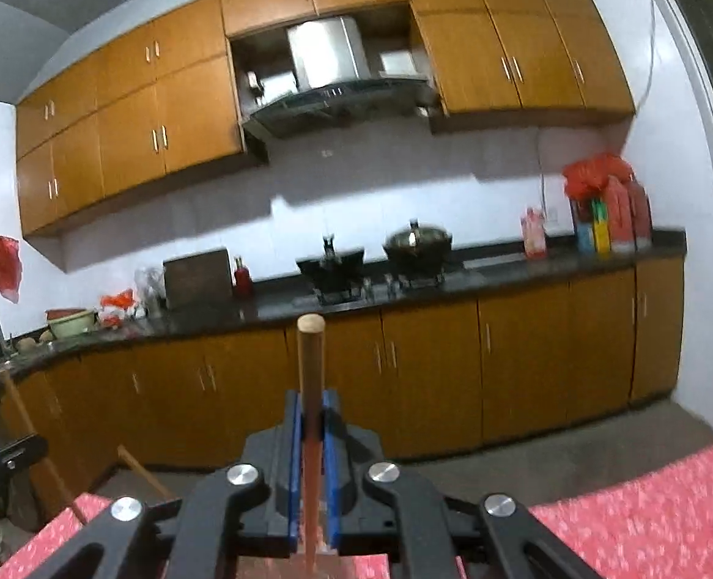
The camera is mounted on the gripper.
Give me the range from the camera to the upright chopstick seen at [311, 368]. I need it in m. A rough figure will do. Maybe 0.09 m.
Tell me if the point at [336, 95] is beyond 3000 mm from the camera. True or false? False.
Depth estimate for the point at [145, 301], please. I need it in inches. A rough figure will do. 77 in, roughly.
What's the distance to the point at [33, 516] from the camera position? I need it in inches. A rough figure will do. Close to 39 in.
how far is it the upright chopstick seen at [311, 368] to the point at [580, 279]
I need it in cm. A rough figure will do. Best guess: 158 cm.
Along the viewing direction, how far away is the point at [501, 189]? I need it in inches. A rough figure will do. I'd estimate 74 in.
